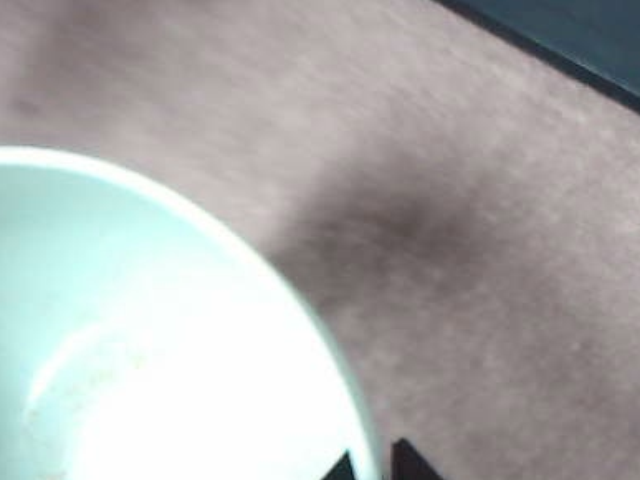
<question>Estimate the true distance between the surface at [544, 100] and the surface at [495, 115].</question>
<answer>1.4 centimeters</answer>
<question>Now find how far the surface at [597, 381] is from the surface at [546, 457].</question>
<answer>2.4 centimeters</answer>
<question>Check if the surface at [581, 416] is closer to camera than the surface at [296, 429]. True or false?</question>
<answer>False</answer>
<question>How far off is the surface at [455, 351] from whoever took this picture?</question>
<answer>19.6 centimeters</answer>
